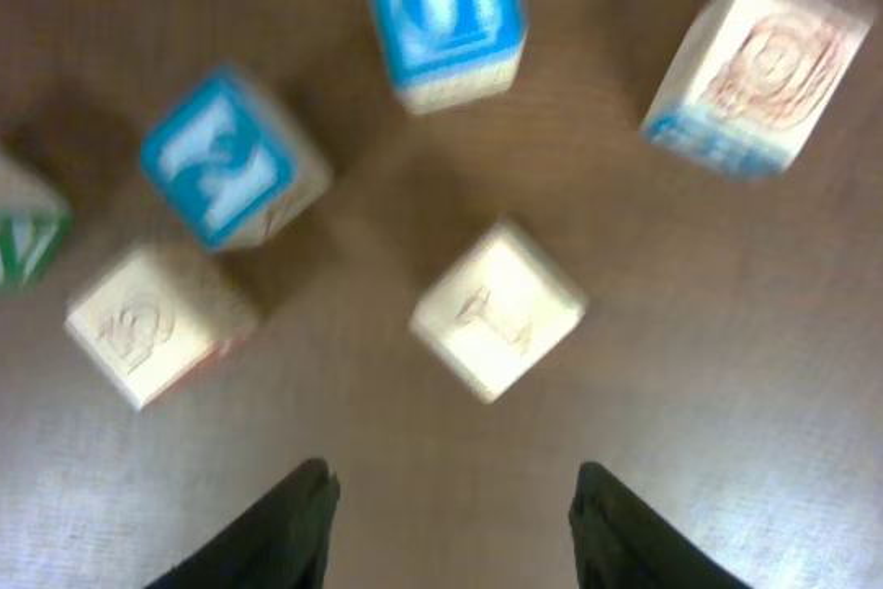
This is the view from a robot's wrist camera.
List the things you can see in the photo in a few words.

Several toy blocks and two dark gripper fingers

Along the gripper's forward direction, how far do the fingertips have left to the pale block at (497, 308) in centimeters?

4.3cm forward.

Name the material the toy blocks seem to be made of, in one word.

Wood

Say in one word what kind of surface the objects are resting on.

Table

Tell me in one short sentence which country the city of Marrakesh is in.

Marrakesh is in Morocco.

